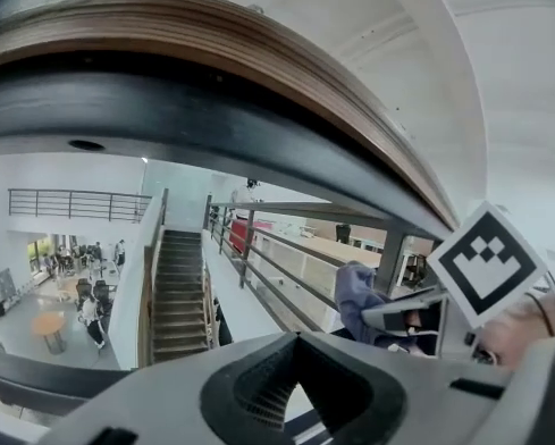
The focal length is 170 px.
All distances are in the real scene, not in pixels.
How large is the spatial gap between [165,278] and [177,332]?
4.760 feet

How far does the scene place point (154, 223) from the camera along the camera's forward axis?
420.6cm

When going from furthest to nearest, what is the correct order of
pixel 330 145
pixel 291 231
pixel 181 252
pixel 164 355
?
1. pixel 181 252
2. pixel 164 355
3. pixel 291 231
4. pixel 330 145

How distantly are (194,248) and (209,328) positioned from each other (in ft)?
8.311

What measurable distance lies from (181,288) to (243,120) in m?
4.802

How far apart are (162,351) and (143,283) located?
1471 millimetres

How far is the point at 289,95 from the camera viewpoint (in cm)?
17.0

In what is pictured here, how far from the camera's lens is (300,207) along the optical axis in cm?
95.8

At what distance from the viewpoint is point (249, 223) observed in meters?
1.730

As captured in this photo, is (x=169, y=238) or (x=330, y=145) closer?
(x=330, y=145)

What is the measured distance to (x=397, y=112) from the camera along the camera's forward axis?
268.8 cm

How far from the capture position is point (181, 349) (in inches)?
111.60

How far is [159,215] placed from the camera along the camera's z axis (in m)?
4.714

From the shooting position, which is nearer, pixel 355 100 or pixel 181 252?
pixel 355 100

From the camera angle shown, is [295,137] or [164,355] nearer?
[295,137]

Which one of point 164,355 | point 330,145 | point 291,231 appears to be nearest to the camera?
point 330,145

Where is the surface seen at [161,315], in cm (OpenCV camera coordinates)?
(-270.1, 199.8, 322.5)

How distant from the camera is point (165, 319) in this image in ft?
10.441

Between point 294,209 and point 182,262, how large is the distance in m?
4.632

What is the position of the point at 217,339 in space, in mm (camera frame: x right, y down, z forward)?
(-1188, 2158, 2720)

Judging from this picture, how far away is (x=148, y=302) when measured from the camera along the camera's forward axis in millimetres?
3130

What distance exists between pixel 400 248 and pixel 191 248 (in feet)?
18.150

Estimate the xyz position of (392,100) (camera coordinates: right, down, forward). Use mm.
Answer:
(1997, -2328, 2469)
